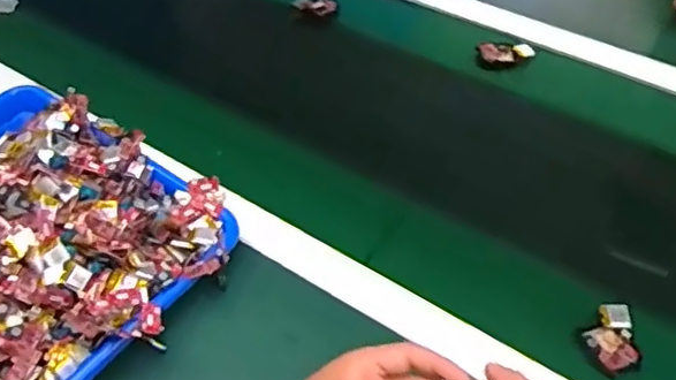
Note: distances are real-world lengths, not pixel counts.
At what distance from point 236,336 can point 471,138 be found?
1.283 feet

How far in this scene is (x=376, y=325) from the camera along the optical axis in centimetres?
61.7

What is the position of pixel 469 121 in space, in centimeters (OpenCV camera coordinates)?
(15.0, -7.9, 83.5)

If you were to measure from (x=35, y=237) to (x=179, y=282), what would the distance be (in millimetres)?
121

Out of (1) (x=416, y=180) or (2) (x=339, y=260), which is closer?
(2) (x=339, y=260)

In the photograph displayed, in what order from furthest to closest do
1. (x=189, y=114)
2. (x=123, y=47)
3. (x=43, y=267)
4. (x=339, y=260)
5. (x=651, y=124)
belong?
(x=123, y=47) → (x=189, y=114) → (x=651, y=124) → (x=339, y=260) → (x=43, y=267)

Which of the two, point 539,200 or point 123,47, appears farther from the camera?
point 123,47

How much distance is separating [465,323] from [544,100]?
0.314m

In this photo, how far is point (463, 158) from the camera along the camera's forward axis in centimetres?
85.0

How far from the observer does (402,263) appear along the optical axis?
646mm

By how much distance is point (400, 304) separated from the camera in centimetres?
63.2

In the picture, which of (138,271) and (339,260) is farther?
(339,260)

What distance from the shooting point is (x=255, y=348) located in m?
0.595

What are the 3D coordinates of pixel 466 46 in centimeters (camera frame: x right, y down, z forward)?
(14.7, -16.5, 82.9)

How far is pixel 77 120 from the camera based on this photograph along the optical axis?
0.670 meters

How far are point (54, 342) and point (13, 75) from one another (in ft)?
1.302

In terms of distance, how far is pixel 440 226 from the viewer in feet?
2.118

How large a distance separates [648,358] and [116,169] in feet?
1.502

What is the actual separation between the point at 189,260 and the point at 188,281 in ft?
0.064

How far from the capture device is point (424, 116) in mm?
842

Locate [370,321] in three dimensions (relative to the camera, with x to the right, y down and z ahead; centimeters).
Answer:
(2.7, 11.3, 61.7)

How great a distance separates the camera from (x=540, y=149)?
33.10 inches

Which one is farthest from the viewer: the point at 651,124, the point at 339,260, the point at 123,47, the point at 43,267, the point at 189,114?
the point at 123,47
